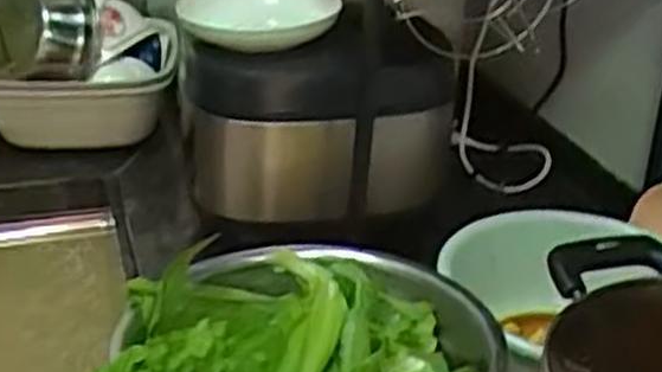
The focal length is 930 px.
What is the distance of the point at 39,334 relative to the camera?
123.5 cm

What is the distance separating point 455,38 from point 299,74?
1.392 feet

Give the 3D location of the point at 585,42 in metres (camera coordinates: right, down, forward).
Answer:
(0.317, -0.180, 1.176)

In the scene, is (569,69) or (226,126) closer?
(226,126)

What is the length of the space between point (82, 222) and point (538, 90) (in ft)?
1.969

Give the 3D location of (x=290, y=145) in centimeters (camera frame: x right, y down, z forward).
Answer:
(-3.9, -4.0, 90.1)

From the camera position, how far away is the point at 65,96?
1.062 meters

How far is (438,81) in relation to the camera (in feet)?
2.944

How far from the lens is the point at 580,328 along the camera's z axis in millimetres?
610

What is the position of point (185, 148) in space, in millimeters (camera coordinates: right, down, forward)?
(-171, -44, 1083)

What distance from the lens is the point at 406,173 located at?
38.71 inches

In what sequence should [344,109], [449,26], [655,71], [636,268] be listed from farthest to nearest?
1. [449,26]
2. [655,71]
3. [344,109]
4. [636,268]

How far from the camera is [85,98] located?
107.0 centimetres

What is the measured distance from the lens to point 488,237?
89.7 cm

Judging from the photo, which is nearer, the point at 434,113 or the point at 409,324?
the point at 409,324

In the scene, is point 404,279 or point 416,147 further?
point 416,147

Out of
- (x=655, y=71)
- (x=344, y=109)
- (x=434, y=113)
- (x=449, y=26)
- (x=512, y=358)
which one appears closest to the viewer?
(x=512, y=358)

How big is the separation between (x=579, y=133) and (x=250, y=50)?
493mm

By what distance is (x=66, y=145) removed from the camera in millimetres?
1144

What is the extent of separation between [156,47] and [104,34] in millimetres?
65

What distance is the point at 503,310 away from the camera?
3.011ft

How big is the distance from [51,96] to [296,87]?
370 mm

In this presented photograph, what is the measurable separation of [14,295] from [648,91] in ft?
2.728
